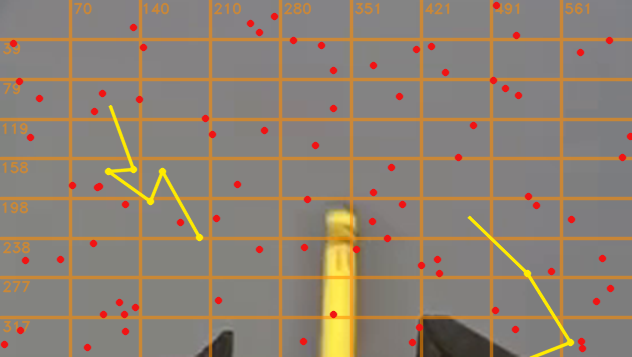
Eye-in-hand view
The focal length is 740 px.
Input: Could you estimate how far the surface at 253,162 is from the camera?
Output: 23.1 centimetres
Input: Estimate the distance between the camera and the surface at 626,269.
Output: 20.8 centimetres
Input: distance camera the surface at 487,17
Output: 26.0 centimetres
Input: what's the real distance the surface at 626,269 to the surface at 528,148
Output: 4.5 centimetres
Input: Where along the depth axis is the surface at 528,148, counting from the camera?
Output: 23.1 centimetres
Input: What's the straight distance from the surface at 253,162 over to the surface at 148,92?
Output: 4.7 centimetres
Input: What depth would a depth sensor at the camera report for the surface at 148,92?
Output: 24.8 centimetres
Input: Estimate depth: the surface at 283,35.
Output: 25.9 centimetres
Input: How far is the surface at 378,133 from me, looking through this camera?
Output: 23.5 centimetres
